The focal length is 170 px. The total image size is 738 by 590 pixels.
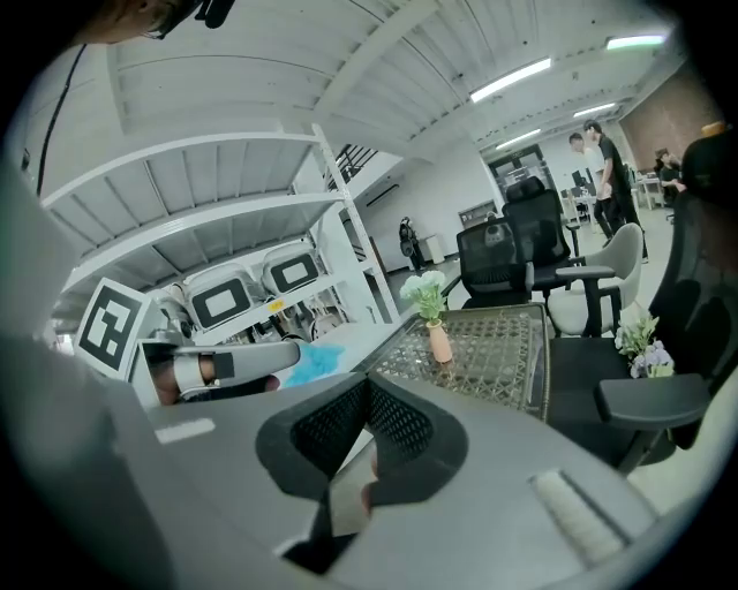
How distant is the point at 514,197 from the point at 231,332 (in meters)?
2.089

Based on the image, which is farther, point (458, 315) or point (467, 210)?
point (467, 210)

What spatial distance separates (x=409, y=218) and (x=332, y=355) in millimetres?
4370

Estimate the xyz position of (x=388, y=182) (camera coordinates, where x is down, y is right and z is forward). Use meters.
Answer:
(-2.937, 0.497, 4.337)

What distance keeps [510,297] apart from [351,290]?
117.7 centimetres

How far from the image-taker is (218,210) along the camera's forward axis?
0.510m

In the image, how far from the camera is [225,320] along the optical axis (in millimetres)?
590

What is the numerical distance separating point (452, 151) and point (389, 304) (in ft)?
14.193

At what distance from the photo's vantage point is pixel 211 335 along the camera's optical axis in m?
0.464

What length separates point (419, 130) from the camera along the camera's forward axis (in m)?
2.444

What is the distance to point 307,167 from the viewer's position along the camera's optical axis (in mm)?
1278

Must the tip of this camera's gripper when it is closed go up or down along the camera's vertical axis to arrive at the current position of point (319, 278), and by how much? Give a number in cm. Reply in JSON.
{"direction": "up", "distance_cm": 11.4}

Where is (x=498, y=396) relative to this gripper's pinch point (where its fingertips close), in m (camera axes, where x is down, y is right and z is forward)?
(0.192, 0.300, 0.199)

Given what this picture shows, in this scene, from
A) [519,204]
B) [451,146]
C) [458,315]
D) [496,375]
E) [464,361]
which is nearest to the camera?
[496,375]

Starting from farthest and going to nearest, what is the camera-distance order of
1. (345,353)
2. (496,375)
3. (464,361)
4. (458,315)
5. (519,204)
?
(519,204)
(345,353)
(458,315)
(464,361)
(496,375)

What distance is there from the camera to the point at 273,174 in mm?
998

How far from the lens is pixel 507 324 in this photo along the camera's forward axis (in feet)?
1.692

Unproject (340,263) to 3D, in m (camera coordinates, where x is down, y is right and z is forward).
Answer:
(-0.213, -0.237, 1.393)

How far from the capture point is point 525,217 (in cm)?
112.9

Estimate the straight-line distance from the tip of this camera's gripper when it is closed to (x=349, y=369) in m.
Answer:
0.690

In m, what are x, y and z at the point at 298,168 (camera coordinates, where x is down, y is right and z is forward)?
(-0.881, -0.524, 1.070)

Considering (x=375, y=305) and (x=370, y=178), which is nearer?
(x=375, y=305)

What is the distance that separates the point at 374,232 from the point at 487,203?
3155mm

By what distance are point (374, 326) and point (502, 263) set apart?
98.1 centimetres

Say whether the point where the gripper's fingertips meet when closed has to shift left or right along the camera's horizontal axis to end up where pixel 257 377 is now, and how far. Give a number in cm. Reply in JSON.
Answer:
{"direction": "left", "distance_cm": 8.5}

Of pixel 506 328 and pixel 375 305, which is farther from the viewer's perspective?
pixel 375 305

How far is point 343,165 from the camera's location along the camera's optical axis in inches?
161.16
